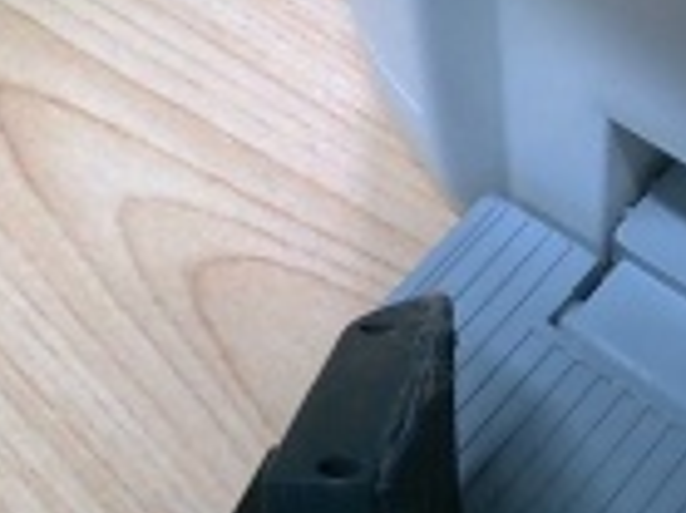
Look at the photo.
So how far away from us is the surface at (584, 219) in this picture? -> Roughly 0.109 m from the viewpoint.
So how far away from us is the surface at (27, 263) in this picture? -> Roughly 0.146 m from the viewpoint.
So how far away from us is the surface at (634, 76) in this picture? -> Roughly 0.091 m from the viewpoint.
